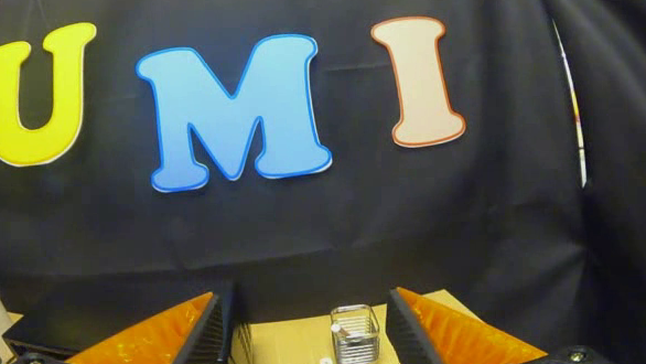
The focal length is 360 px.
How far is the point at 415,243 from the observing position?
727 mm

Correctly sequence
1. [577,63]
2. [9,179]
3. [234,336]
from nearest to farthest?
[234,336], [9,179], [577,63]

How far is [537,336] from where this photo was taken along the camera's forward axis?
755 mm

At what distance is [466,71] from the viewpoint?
2.324 feet

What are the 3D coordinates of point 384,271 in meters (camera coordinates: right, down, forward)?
(0.130, 0.217, 0.721)

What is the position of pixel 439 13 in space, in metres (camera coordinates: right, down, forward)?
(0.271, -0.420, 0.684)

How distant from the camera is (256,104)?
24.65 inches

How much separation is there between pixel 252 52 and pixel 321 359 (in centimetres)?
63.9

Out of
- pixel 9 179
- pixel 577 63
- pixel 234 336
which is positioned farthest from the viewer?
pixel 577 63

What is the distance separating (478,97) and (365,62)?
0.279 metres

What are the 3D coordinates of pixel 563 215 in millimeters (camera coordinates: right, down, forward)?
(612, 113, 746)

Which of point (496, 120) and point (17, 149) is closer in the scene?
point (17, 149)

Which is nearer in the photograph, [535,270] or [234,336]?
[234,336]

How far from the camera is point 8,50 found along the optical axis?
477 mm

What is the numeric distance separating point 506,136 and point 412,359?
0.750 meters

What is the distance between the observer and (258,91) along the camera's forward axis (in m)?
0.624

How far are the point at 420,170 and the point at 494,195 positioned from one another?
20.8 centimetres

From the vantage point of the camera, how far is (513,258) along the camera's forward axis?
750 millimetres

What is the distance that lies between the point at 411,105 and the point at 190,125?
1.428ft

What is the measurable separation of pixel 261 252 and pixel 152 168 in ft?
0.906

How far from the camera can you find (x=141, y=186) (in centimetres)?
60.9

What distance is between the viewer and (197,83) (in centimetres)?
60.1

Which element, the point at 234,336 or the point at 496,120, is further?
the point at 496,120
